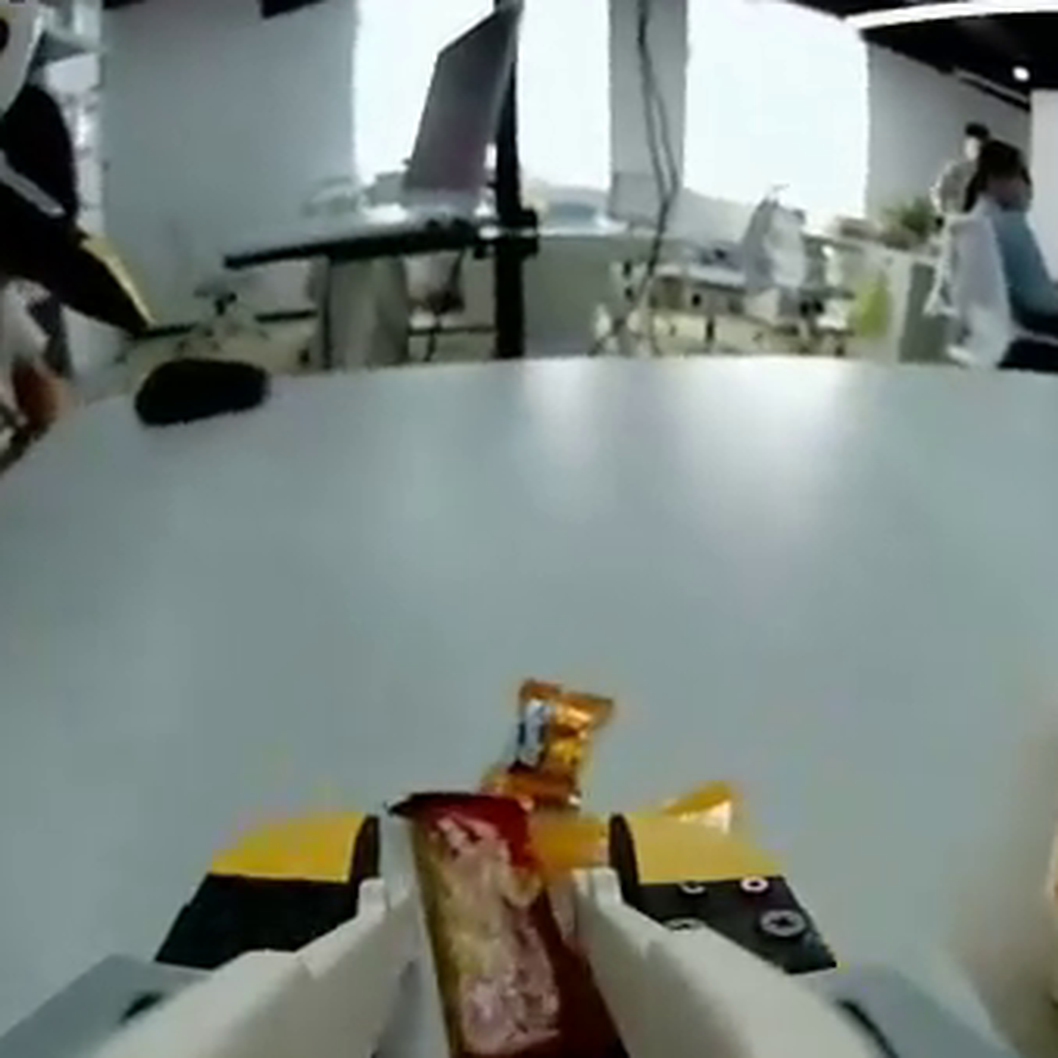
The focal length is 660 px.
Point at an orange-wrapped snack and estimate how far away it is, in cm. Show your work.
Location: (560, 722)
Endpoints: (514, 732), (588, 758)
Size in pixels = √((588 - 514)² + (758 - 732)²) = 78 px
Actual size ≈ 2.1 cm
Distance = focal length · actual size / size in pixels = 660 · 2.1 / 78 = 17.8 cm
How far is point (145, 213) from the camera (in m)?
3.58
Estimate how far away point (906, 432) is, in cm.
40.8
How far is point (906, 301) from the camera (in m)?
2.93
